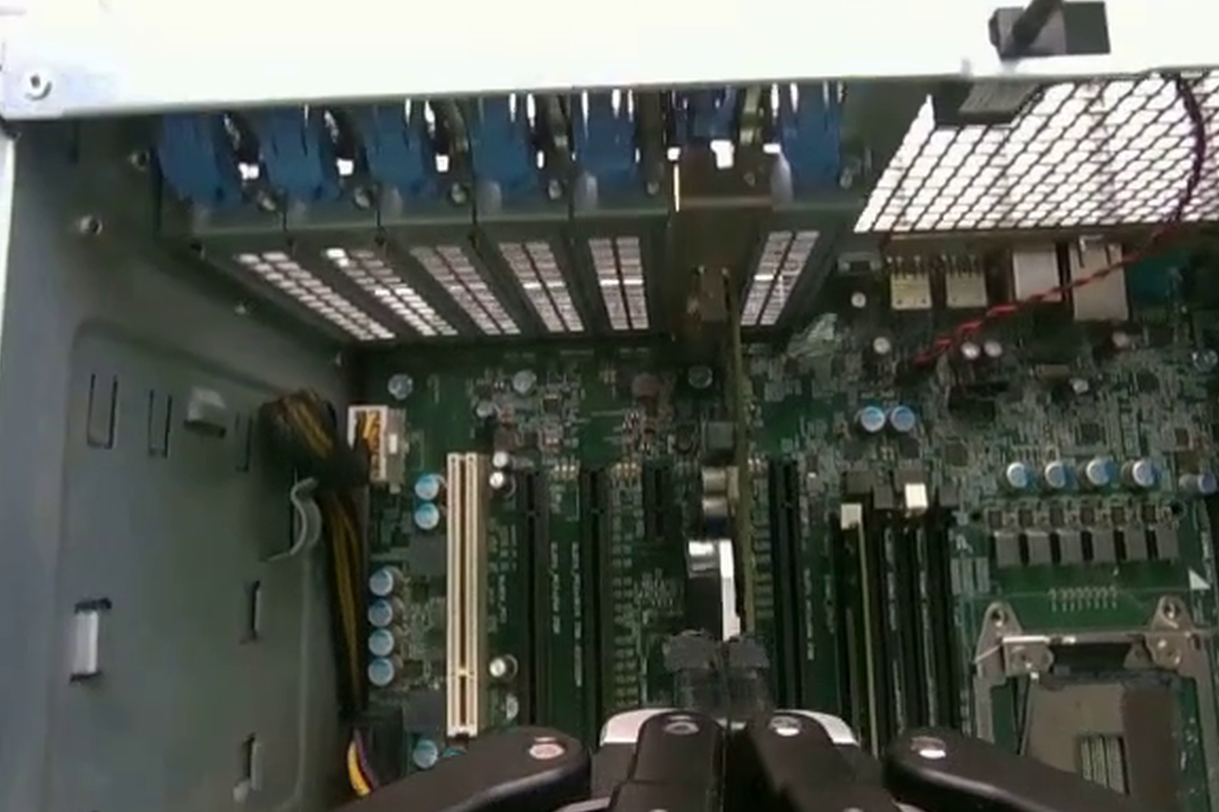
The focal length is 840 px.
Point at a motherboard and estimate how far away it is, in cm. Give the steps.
Position in the image: (976, 545)
Opposite edges: (374, 552), (1211, 539)
Apparent size = √((1211 − 374)² + (552 − 539)²) = 837 px
Real size ≈ 27.3 cm
Depth = focal length × real size / apparent size = 840 × 27.3 / 837 = 27.4 cm
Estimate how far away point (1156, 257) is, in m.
0.271
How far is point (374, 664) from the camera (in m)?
0.257
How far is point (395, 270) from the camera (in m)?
0.204
